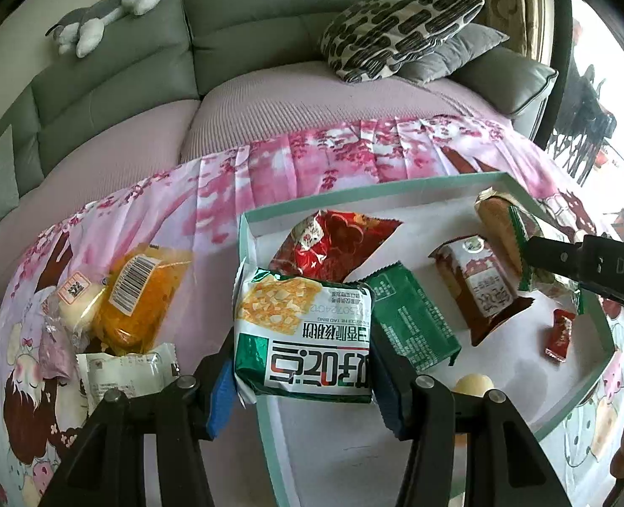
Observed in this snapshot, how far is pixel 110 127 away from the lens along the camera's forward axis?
0.626 meters

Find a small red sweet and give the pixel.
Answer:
(559, 335)

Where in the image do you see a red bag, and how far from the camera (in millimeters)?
(328, 246), 159 millimeters

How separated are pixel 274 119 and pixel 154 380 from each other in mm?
406

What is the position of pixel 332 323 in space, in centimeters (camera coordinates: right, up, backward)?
(0.9, -2.9, -10.3)

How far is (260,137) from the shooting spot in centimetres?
36.5

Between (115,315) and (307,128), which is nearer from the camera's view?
(115,315)

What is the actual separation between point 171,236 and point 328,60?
1.850 feet

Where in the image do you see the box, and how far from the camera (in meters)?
(246, 246), 0.195 meters

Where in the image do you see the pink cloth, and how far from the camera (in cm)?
(176,212), 26.1 cm

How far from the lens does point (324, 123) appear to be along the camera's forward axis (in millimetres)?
369

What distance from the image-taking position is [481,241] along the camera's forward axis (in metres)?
0.170

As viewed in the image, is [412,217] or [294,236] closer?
[294,236]

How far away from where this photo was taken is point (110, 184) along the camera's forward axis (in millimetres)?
364

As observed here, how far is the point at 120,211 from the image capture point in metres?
0.276

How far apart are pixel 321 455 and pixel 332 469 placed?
0.012 metres

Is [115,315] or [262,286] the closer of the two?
[262,286]

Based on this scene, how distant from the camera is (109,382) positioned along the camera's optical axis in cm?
12.1

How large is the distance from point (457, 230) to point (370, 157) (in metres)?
0.138

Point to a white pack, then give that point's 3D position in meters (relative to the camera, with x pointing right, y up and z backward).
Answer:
(127,378), at (-0.126, -0.084, -0.129)

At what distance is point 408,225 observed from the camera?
21.9cm

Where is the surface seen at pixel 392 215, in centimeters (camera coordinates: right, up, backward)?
(7.3, 3.5, -22.7)

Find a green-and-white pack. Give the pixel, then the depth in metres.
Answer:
(303,335), 0.099 metres
